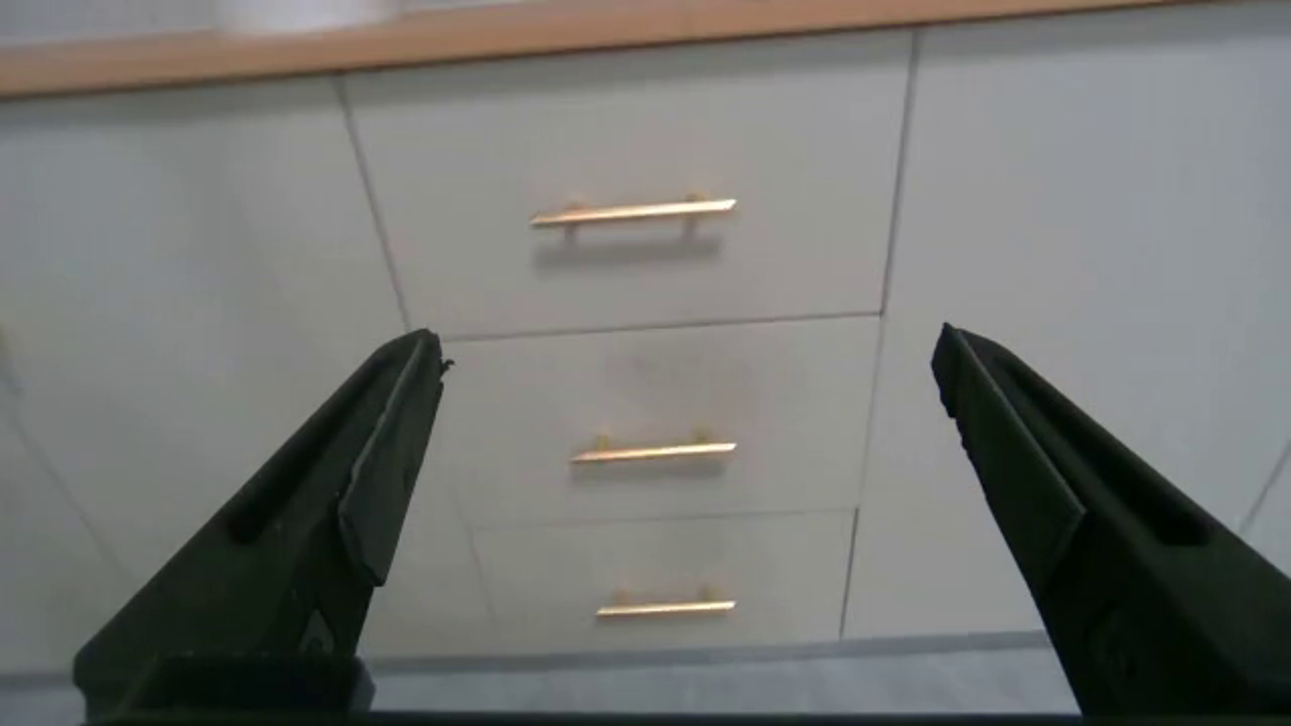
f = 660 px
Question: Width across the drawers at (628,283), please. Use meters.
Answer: Around 0.222 m, I'd say.

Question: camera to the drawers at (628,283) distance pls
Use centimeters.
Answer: Its depth is about 58.6 cm.

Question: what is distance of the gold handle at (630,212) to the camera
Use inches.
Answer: Maybe 20.9 in.

